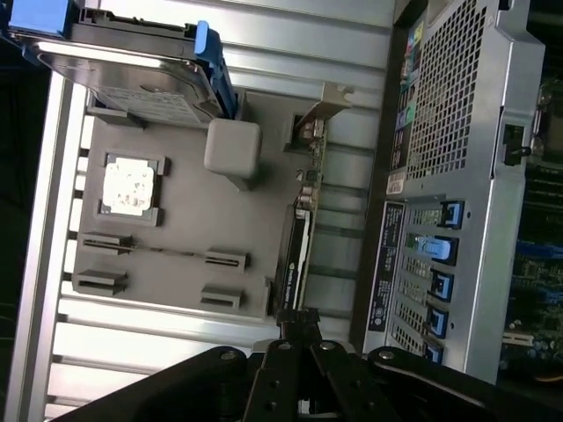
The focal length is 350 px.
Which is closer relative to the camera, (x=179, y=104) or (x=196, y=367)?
(x=196, y=367)

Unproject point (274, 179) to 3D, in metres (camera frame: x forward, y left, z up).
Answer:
(0.328, 0.006, 0.033)

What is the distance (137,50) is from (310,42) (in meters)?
0.202

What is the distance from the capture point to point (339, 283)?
1.100 ft

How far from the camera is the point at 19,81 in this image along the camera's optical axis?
1118 mm

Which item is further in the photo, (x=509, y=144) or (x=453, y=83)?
(x=453, y=83)

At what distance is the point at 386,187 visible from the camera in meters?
0.316

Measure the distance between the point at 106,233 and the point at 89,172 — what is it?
0.194 feet

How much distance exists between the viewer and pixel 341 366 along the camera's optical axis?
0.093 m

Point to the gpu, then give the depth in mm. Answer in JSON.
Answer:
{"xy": [295, 254], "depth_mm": 253}

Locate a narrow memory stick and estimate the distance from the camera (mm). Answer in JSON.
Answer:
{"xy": [162, 250], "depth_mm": 324}

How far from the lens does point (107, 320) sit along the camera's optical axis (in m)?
0.334

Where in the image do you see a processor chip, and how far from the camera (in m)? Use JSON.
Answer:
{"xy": [129, 186], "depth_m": 0.309}

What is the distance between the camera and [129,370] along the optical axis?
33.3 centimetres

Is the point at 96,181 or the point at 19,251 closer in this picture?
the point at 96,181

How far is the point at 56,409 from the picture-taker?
13.09 inches

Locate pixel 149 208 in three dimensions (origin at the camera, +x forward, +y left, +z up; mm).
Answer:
(312, 118, 6)

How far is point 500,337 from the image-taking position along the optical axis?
16.6cm

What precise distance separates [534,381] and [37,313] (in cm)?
47.0

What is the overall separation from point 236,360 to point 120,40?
16.7cm
